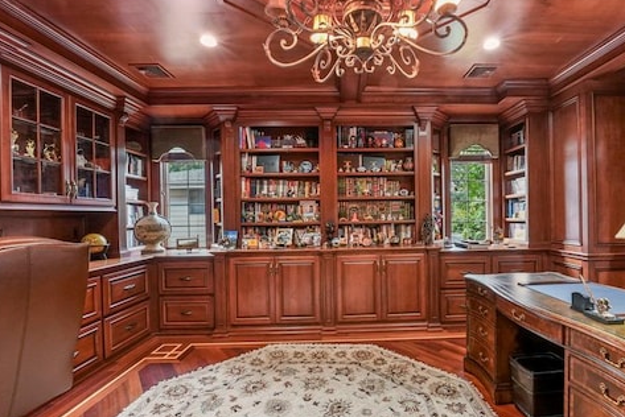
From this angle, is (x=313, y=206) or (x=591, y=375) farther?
(x=313, y=206)

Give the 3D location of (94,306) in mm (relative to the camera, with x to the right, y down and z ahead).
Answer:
(-1804, 832, 3251)

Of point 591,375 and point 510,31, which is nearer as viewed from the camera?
point 591,375

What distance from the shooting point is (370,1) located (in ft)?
5.97

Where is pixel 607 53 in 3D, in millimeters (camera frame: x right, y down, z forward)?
(2492, -1311, 2890)

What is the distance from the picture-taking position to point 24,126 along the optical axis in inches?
123

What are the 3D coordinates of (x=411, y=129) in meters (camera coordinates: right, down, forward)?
(1.21, -0.94, 4.34)

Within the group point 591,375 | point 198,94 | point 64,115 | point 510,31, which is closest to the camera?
point 591,375

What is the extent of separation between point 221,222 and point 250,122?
4.08 feet

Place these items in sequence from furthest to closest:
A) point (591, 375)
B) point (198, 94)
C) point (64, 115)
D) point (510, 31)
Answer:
point (198, 94), point (64, 115), point (510, 31), point (591, 375)

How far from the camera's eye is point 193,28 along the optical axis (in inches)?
113

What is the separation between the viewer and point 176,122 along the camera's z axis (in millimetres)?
4765

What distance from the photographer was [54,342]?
1.89 metres

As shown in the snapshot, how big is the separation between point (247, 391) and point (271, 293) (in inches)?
54.7

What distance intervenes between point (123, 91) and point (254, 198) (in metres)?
1.66

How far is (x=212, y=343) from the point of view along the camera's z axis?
3.83m

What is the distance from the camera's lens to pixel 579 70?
3248mm

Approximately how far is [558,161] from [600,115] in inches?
24.0

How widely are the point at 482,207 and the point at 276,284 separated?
285 centimetres

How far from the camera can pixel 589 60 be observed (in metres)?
3.07

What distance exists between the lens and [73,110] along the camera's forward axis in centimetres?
357

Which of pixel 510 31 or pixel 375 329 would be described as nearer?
pixel 510 31

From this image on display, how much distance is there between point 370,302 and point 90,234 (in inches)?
118
